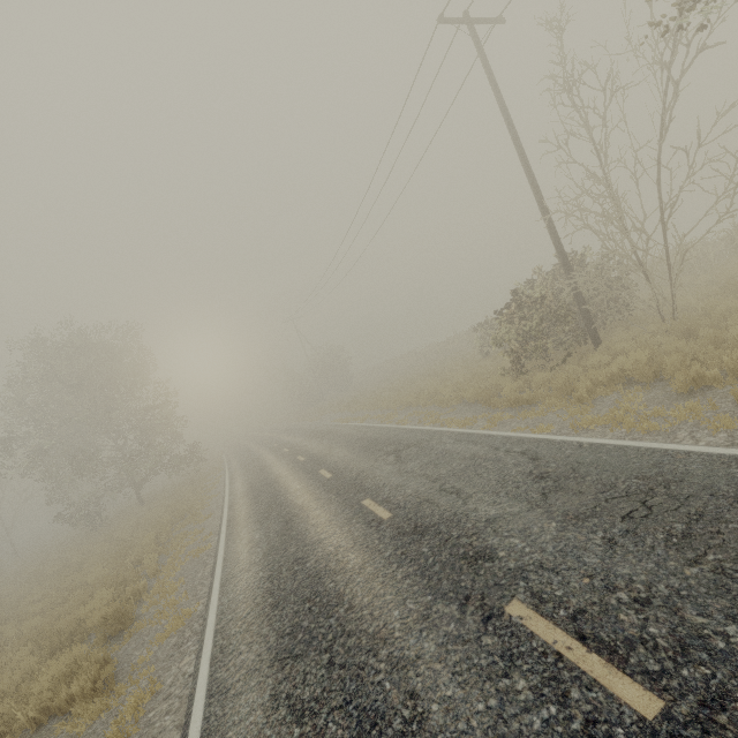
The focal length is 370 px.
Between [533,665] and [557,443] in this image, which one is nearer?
[533,665]

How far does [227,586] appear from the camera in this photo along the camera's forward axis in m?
7.81

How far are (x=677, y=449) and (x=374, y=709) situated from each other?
5239 millimetres

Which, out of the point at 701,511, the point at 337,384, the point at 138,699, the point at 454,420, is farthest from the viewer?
the point at 337,384

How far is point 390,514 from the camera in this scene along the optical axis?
727 centimetres

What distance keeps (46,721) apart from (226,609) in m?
3.37

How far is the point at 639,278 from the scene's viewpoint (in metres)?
19.8

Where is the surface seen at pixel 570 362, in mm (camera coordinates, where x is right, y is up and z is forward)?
(6565, 207, 12039)

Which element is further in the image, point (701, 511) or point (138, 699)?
point (138, 699)

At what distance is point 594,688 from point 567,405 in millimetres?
7474

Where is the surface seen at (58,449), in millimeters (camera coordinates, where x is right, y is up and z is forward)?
(-21410, -5521, 25422)

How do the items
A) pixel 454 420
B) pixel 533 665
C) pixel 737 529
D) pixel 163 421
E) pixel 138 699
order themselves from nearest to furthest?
pixel 533 665, pixel 737 529, pixel 138 699, pixel 454 420, pixel 163 421

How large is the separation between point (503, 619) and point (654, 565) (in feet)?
5.13

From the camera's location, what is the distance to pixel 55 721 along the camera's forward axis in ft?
20.5

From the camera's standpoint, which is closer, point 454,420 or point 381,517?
point 381,517

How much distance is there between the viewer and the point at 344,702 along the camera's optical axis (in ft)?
12.3

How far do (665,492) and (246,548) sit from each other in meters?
8.88

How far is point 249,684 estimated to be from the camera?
4680mm

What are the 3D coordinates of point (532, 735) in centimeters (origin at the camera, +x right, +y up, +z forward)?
(121, -271, 273)

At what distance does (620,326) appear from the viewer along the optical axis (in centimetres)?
1356

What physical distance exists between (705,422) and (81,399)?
32.1 meters

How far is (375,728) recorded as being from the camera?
3.34 metres
